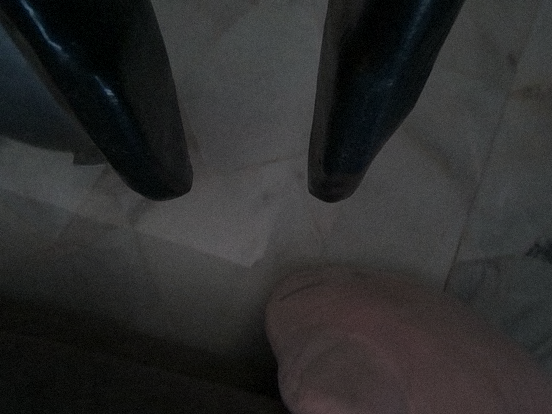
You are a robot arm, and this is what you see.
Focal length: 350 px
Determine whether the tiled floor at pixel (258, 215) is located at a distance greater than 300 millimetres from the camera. yes
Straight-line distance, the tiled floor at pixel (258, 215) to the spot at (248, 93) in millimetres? about 231 millimetres
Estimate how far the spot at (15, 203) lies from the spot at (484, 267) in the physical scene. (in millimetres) about 930 millimetres
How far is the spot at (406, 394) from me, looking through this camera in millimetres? about 371 millimetres
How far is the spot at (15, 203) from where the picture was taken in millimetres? about 625 millimetres
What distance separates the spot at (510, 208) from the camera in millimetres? about 735 millimetres
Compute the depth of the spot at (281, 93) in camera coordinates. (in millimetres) about 656 millimetres
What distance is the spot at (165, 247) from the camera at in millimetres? about 649 millimetres
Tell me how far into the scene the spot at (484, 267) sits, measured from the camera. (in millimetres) about 732 millimetres
